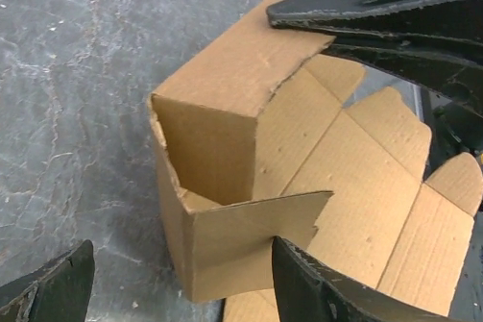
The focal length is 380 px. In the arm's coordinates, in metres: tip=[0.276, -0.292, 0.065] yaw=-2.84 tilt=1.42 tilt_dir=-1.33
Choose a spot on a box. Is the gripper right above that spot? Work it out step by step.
Box: pixel (404, 233)
Spot straight below the gripper: (181, 250)
Error right in the picture ≈ 0.205 m
Error up in the picture ≈ 0.067 m
Picture right, in the arm's axes = (cos(yaw), sin(yaw)) = (cos(-2.84), sin(-2.84)) = (-0.955, -0.297)
Picture up, in the arm's axes = (-sin(yaw), cos(yaw)) = (0.297, -0.955)
Move = error right * picture right + error up * picture up = 0.205 * (-0.955, -0.297) + 0.067 * (0.297, -0.955) = (-0.176, -0.125) m
Target = tip + move = (0.276, -0.292) + (-0.176, -0.125) = (0.100, -0.417) m
Length of the move = sqrt((-0.176)^2 + (-0.125)^2) = 0.216 m
Lined up (within 0.02 m)? 0.216 >= 0.02, so no
